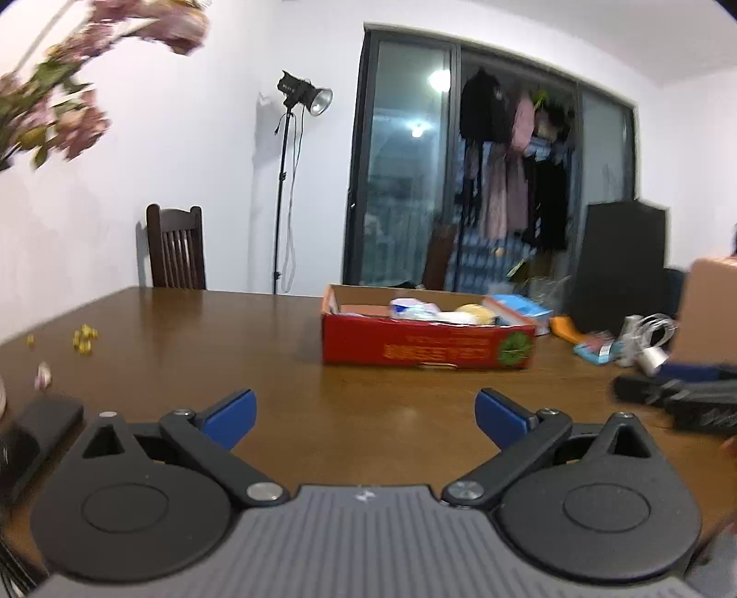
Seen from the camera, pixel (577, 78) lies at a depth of 1.862 m.
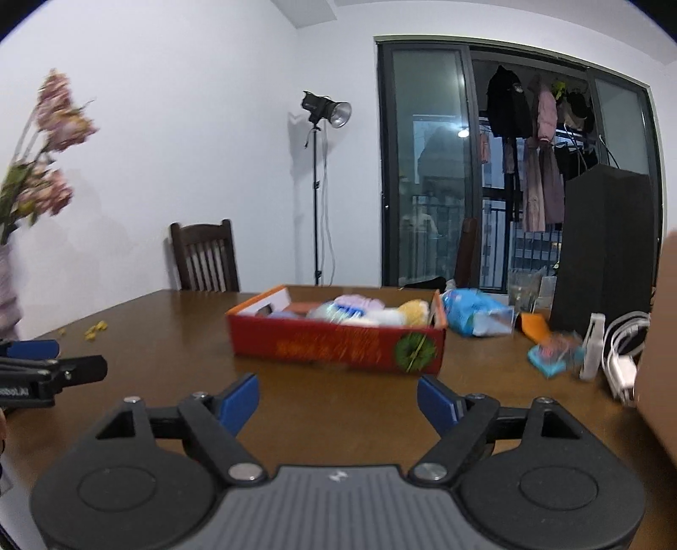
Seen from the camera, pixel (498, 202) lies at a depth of 3.264 m.
